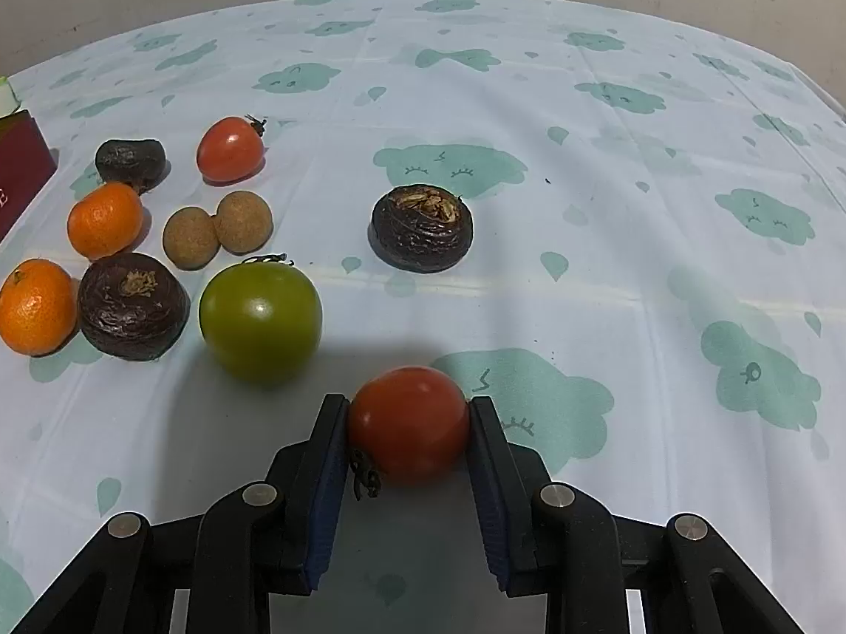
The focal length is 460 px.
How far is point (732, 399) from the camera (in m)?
0.124
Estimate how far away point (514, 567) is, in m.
0.065
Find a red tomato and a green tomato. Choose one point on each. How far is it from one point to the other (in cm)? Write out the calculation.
Red tomato: at (409, 418), depth: about 10.5 cm
Green tomato: at (257, 312), depth: about 12.2 cm
Offset across the image: about 4.9 cm
Depth offset = 12.2 - 10.5 = 1.7 cm
Distance = sqrt(offset across the image^2 + depth offset^2) = sqrt(4.9^2 + 1.7^2) = 5.2 cm
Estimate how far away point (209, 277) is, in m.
0.171
